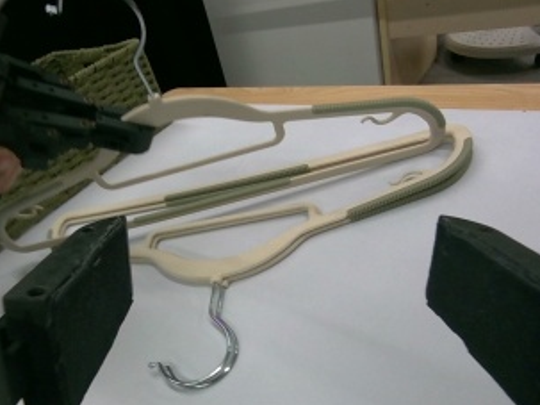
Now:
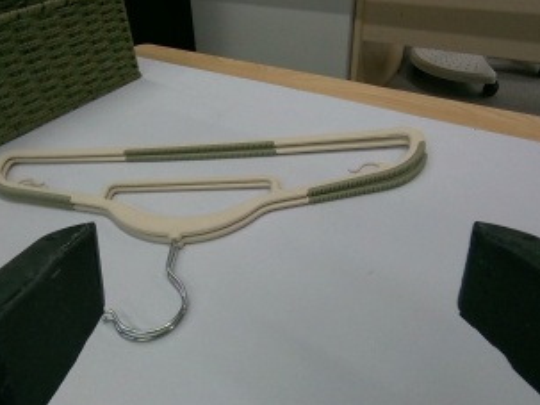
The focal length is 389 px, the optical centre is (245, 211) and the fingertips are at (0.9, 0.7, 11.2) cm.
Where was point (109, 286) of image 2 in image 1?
[158, 337]
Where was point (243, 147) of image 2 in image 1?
[277, 175]
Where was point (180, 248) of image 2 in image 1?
[226, 288]
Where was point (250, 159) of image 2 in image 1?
[286, 187]
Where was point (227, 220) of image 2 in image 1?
[267, 254]
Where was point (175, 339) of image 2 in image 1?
[225, 387]
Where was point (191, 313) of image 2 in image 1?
[239, 357]
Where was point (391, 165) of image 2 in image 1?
[435, 170]
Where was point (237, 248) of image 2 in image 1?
[280, 282]
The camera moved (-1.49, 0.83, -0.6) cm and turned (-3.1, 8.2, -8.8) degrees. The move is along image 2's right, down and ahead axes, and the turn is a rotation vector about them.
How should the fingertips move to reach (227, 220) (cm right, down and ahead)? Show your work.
Same point in image 1: (267, 254)
Lens distortion: small
Without the rotation = (267, 254) rotated by (3.1, -8.2, 8.8) degrees = (206, 232)
Shift in x = 206 - 227 = -21 px
Pixels from centre = 206 - 245 = -39 px
Depth = (focal length * move right - pixels from centre * move ahead) / shift = (389 * (-1.49) - (-39) * (-0.6)) / (-21) = (-579.61 - 23.4) / (-21) = -603.01 / (-21) = 28.7 cm
Right of the camera = (x - centre x) * depth / focal length = (227 - 245) * 28.7 / 389 = -1.3 cm
Down from the camera = (y - centre y) * depth / focal length = (220 - 211) * 28.7 / 389 = 0.7 cm
Offset = (right, down, depth) - fingertips = (-1.3, 0.7, 28.7) - (0.9, 0.7, 11.2) = (-2.2, 0.0, 17.5) cm
If I closed now, would that point be between the fingertips? no
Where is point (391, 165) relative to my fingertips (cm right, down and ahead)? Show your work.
Same point in image 1: (435, 170)
Lens distortion: small
Without the rotation = (435, 170) rotated by (3.1, -8.2, 8.8) degrees = (376, 176)
Shift in x = 376 - 391 = -15 px
Pixels from centre = 376 - 245 = 131 px
Depth = (focal length * move right - pixels from centre * move ahead) / shift = (389 * (-1.49) - 131 * (-0.6)) / (-15) = (-579.61 - (-78.6)) / (-15) = -501.01 / (-15) = 33.4 cm
Right of the camera = (x - centre x) * depth / focal length = (391 - 245) * 33.4 / 389 = 12.5 cm
Down from the camera = (y - centre y) * depth / focal length = (165 - 211) * 33.4 / 389 = -3.9 cm
Offset = (right, down, depth) - fingertips = (12.5, -3.9, 33.4) - (0.9, 0.7, 11.2) = (11.6, -4.6, 22.2) cm
If I closed now, would that point be between the fingertips? no
